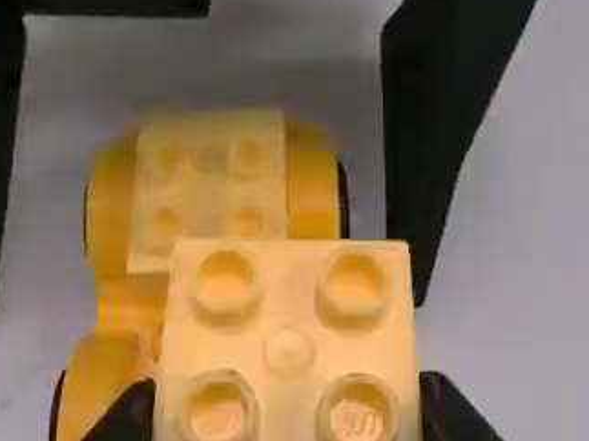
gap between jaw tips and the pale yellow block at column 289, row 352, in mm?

~13 millimeters

